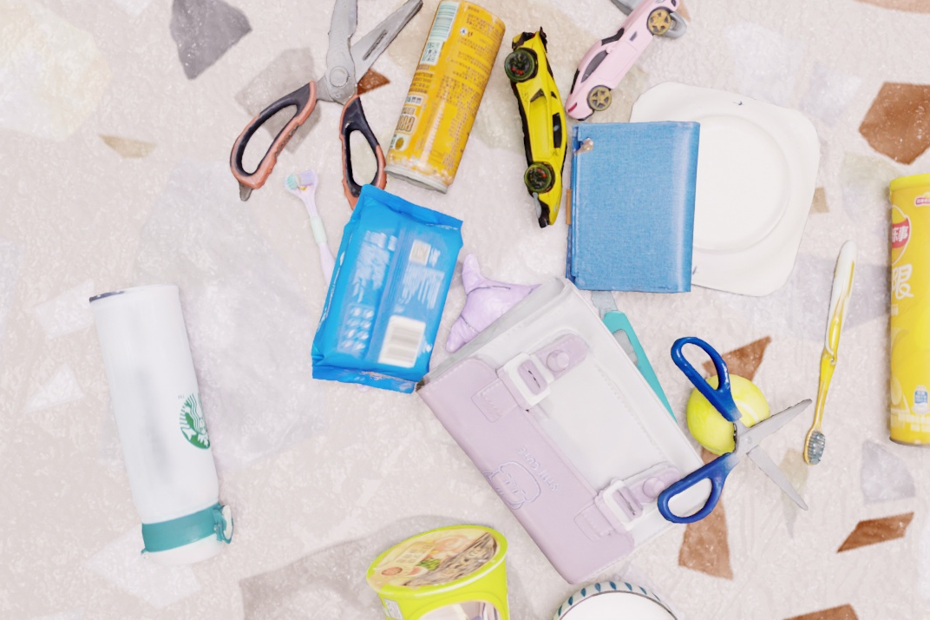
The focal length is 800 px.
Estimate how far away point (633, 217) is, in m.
0.608
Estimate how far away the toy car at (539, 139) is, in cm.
63.7
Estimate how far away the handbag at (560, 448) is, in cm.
60.2
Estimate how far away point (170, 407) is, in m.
0.611
